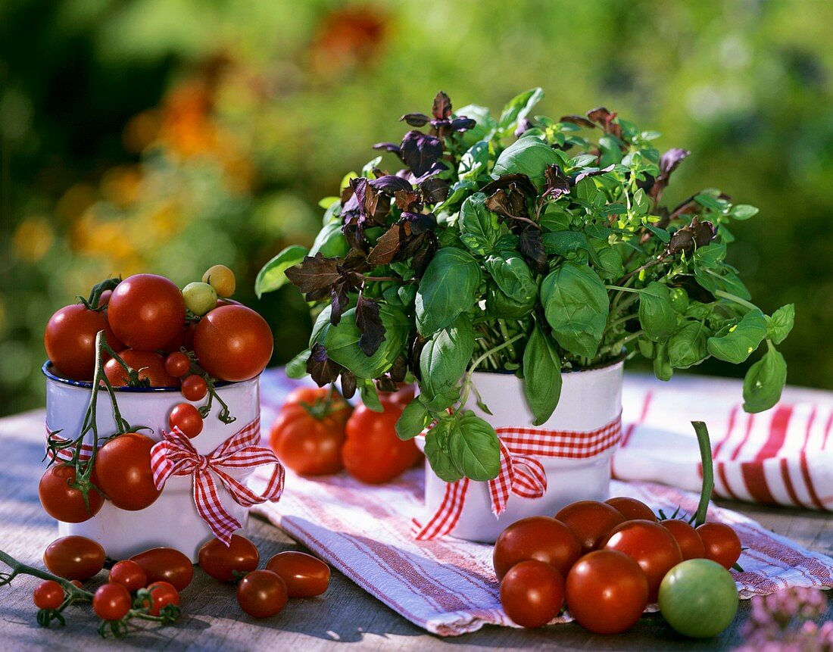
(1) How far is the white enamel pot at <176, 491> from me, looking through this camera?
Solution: About 0.97 m
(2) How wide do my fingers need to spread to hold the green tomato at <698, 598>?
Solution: About 0.05 m
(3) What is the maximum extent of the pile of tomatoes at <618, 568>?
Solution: About 0.14 m
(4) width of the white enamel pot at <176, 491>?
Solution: About 0.16 m
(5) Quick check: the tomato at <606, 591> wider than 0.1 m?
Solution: No
